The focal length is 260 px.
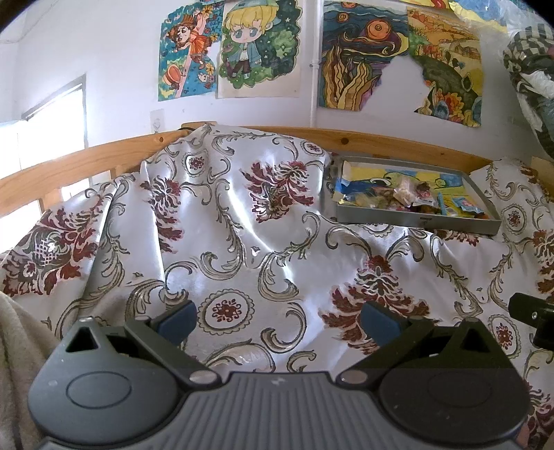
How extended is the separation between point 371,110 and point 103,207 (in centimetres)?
70.1

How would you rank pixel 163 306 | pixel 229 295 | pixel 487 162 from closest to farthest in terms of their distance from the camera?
1. pixel 163 306
2. pixel 229 295
3. pixel 487 162

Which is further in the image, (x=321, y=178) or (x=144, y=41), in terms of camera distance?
(x=144, y=41)

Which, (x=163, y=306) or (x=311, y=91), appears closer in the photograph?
(x=163, y=306)

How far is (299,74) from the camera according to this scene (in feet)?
2.087

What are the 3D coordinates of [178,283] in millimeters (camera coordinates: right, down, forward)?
(-126, 54, 302)

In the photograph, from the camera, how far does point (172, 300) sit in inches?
11.36

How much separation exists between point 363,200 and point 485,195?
332mm

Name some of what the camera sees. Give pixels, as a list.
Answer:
- beige blanket (13,346)

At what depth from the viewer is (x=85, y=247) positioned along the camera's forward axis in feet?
0.761

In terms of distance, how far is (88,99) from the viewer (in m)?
0.783

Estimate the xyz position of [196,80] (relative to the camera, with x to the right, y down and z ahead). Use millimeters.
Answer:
(-274, -527, 697)

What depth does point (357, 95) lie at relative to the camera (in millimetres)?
630

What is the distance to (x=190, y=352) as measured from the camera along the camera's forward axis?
0.777ft

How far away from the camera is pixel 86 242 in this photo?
0.237 meters

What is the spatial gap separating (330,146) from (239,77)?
0.361 m

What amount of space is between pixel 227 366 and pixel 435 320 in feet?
0.899

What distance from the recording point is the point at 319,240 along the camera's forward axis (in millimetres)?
385
